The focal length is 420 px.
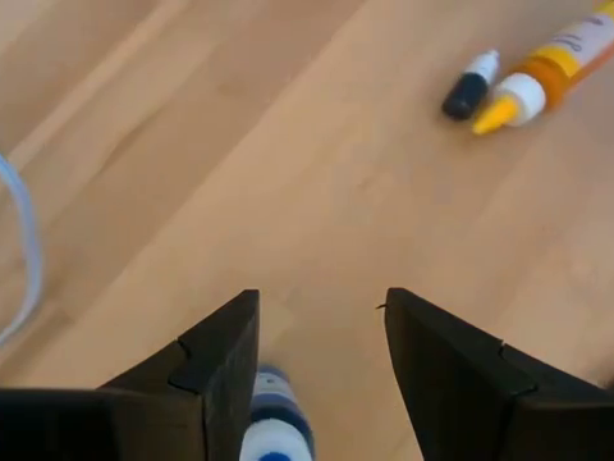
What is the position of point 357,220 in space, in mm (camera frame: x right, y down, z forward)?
(30, -6, 256)

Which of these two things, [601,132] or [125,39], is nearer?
[125,39]

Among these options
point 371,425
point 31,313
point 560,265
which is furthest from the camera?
point 560,265

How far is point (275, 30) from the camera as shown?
264 mm

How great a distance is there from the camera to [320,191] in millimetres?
255

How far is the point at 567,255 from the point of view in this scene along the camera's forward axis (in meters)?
0.28

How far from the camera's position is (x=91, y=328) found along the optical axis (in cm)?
22.0

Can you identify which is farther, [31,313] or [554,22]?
[554,22]

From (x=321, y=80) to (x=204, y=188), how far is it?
10.2 cm

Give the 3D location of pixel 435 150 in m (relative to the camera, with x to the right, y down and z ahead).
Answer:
(0.081, -0.051, 0.272)

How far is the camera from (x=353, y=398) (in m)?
0.24

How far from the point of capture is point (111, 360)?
0.720 ft

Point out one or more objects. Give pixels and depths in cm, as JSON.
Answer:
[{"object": "blue bottle", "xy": [275, 433], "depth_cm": 16.0}]

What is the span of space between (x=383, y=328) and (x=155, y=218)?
14.9 centimetres

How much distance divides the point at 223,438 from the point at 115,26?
25.9 centimetres

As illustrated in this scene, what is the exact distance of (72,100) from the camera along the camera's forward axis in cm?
23.4

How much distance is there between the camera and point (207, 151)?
24.5 centimetres

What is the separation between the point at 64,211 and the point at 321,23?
197 mm
